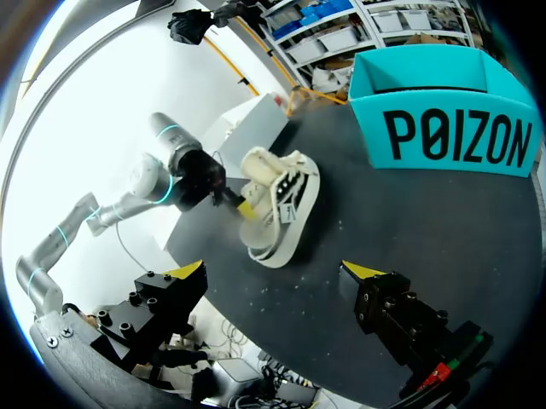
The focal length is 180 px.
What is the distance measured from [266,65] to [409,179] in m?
2.255

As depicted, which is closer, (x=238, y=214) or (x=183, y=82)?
(x=238, y=214)

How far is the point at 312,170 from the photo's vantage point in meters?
0.361

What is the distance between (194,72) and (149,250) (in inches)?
73.13

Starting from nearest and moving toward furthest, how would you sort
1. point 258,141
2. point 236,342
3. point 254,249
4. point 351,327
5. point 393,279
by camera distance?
point 393,279 < point 351,327 < point 254,249 < point 258,141 < point 236,342

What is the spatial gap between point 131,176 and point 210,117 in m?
1.636

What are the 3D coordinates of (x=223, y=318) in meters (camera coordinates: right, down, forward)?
(-0.412, 0.944, 1.206)

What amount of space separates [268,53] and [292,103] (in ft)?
2.452

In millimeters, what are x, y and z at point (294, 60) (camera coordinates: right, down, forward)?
(280, -1889, 1858)

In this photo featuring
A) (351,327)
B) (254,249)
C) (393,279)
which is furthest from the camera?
(254,249)

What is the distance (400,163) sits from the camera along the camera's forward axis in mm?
263

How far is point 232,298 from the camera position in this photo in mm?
344

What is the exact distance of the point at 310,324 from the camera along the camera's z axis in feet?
0.753

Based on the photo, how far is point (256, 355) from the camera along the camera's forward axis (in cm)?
79.6

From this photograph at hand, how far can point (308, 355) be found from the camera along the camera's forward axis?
19.7 centimetres

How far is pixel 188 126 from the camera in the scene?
152.7 cm

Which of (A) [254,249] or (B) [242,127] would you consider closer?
(A) [254,249]

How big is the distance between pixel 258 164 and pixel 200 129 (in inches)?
63.71

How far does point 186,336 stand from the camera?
1.268m

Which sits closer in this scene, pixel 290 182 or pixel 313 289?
pixel 313 289

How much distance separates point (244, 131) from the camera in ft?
1.718

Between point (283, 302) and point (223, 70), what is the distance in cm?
222.6

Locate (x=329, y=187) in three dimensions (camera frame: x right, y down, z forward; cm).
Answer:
(11.5, -3.1, 35.8)
